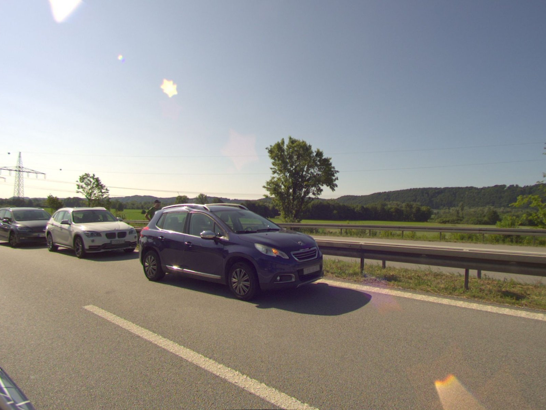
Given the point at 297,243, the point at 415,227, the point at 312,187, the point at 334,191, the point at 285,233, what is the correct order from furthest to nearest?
the point at 334,191, the point at 312,187, the point at 415,227, the point at 285,233, the point at 297,243

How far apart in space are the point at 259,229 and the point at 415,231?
1565 centimetres

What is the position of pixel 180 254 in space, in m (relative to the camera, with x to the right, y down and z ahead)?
(-1.71, 0.89, 6.26)

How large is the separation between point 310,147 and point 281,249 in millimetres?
26536

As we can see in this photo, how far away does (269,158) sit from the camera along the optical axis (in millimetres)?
32533

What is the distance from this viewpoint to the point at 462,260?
19.0 ft

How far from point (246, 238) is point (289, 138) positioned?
26981 mm

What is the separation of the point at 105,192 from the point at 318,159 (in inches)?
1947

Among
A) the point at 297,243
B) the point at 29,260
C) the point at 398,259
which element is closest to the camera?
the point at 297,243

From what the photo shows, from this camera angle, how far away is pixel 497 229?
657 inches

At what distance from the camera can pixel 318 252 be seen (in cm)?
582

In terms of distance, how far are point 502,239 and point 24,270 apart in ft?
70.2

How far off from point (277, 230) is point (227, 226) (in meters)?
0.95

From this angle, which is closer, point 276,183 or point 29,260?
point 29,260

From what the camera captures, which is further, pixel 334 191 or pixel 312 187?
pixel 334 191

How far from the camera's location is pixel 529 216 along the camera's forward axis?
2019 cm

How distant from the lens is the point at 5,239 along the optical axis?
1418cm

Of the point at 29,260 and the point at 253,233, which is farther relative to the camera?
the point at 29,260

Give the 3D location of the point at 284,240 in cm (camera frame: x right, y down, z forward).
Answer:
(18, 56, 550)

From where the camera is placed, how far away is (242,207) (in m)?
7.19

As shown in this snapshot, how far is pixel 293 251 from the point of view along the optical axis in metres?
5.35

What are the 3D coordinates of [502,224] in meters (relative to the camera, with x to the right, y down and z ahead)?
(12.73, 1.06, 19.18)

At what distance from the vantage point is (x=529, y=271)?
17.0 feet
